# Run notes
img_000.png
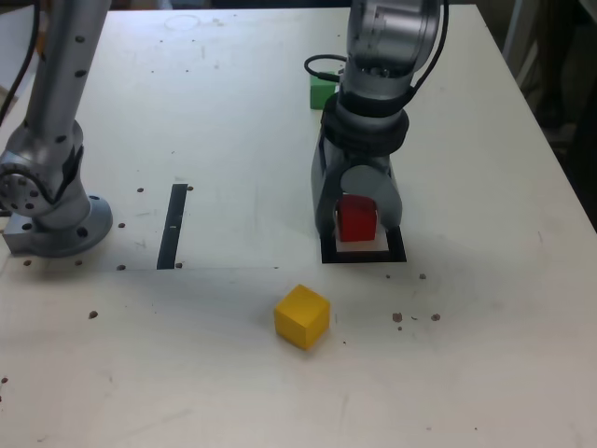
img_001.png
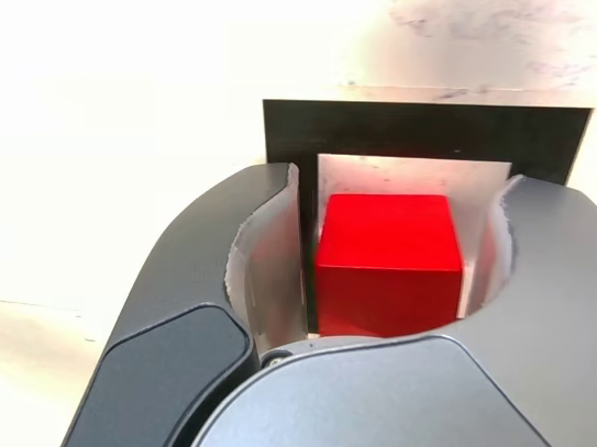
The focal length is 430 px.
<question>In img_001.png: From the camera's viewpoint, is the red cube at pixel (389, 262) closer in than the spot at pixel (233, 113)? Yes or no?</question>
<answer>yes</answer>
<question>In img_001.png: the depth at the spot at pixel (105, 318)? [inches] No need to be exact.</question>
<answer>8 inches</answer>
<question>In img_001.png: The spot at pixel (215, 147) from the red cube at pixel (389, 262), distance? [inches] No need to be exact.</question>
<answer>3 inches</answer>
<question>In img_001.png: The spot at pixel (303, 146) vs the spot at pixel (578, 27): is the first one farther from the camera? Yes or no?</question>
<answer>yes</answer>
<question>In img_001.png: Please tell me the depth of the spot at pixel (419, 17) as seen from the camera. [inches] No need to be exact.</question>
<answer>5 inches</answer>
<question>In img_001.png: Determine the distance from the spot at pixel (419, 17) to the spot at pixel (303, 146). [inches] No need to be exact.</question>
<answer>2 inches</answer>
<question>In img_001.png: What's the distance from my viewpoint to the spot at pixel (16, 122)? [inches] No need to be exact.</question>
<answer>6 inches</answer>
